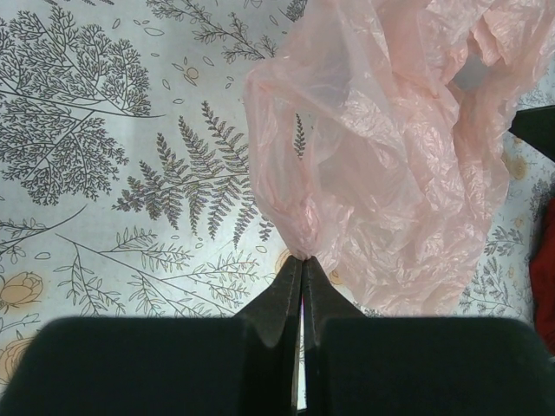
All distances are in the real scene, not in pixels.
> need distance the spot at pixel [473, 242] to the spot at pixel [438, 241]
2.7 cm
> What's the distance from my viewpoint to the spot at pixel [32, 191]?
21.1 cm
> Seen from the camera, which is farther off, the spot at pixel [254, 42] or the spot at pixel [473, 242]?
The spot at pixel [254, 42]
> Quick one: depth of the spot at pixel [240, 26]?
26.1 cm
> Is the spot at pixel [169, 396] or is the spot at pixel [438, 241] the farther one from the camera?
The spot at pixel [438, 241]
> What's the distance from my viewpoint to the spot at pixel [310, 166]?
14.6 cm
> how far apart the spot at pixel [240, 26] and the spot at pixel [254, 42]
1.4 cm
